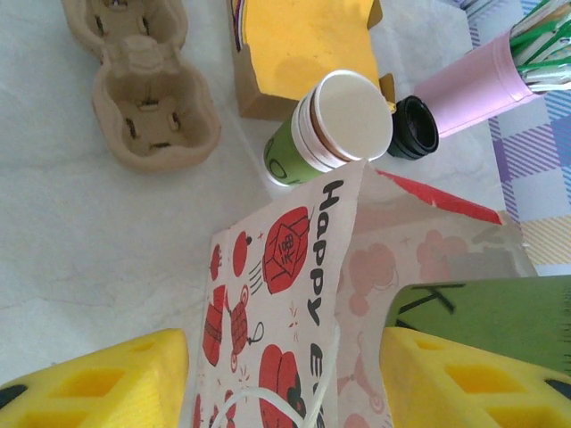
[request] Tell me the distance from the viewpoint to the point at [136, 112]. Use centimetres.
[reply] 34.9 cm
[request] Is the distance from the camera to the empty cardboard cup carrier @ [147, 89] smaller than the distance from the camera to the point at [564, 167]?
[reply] Yes
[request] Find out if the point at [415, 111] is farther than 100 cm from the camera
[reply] No
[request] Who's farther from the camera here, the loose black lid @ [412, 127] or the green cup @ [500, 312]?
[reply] The loose black lid
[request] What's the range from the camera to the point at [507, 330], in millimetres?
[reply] 132 mm
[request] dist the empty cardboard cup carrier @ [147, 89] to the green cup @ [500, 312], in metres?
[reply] 0.338 m
